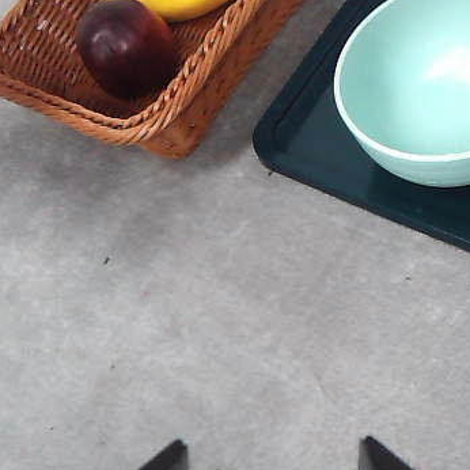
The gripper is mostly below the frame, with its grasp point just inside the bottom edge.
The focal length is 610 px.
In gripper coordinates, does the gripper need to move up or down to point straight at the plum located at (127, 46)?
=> up
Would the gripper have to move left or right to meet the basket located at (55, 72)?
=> left
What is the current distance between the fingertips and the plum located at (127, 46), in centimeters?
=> 36.1 cm
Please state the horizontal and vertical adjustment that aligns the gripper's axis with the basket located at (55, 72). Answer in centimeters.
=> left by 16.3 cm / up by 7.2 cm
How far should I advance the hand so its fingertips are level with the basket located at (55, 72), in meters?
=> 0.398 m
